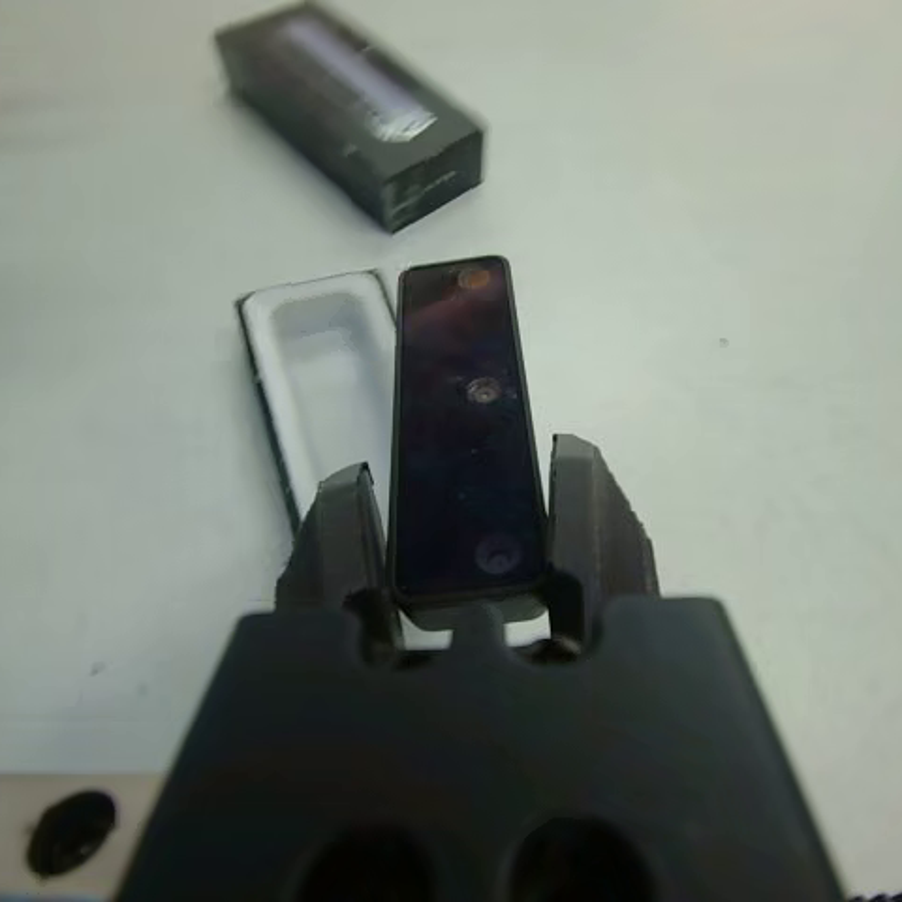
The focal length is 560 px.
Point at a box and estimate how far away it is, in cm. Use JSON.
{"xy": [361, 117], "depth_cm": 21.9}
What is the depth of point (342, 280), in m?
0.19
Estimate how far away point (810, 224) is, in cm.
26.0
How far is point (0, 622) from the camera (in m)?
0.16
